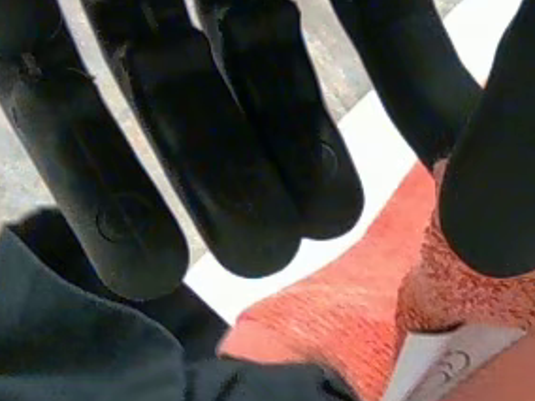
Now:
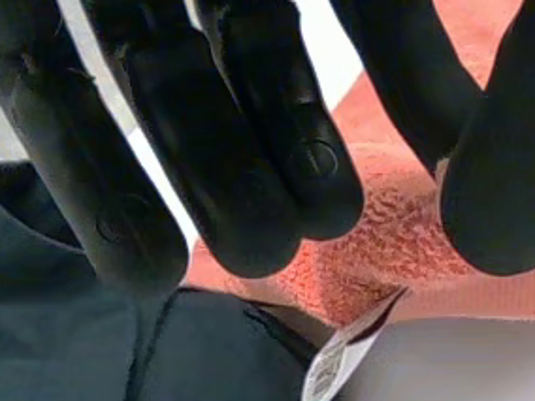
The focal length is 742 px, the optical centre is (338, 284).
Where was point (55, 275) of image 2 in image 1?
[100, 340]
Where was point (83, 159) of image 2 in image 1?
on the gripper
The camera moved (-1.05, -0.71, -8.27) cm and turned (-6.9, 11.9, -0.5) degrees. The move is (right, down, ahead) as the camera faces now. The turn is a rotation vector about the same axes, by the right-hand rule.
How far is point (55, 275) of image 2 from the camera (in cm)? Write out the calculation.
Same point in image 1: (100, 340)
Lens distortion: small
Corrected for the turn = (100, 340) rotated by (6.9, -11.9, 0.5) degrees = (-85, 248)
Shift in x = -85 - 55 = -140 px
Pixels from centre = -85 - 338 = -423 px
Depth = (focal length × move right - pixels from centre × move ahead) / shift = (742 × (-1.05) - (-423) × (-8.27)) / (-140) = (-779.1 - 3498.21) / (-140) = -4277.31 / (-140) = 30.6 cm
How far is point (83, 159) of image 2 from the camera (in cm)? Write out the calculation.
Same point in image 1: it moves with the camera, so can't triangulate
Depth by eye ≈ 11.4 cm
